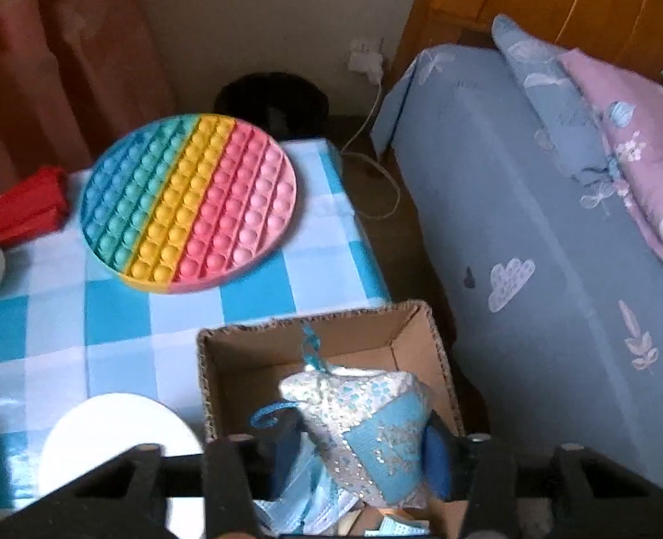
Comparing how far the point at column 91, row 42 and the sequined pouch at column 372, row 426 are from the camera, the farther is the point at column 91, row 42.
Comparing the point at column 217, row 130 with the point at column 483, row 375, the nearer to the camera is the point at column 217, row 130.
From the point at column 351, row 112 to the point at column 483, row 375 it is eighty-two centimetres.
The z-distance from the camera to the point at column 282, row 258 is thirty-four centimetres.
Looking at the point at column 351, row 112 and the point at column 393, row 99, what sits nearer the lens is the point at column 393, row 99.
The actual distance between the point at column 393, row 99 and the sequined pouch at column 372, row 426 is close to ninety-four centimetres.
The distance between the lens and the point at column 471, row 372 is seventy-five centimetres.
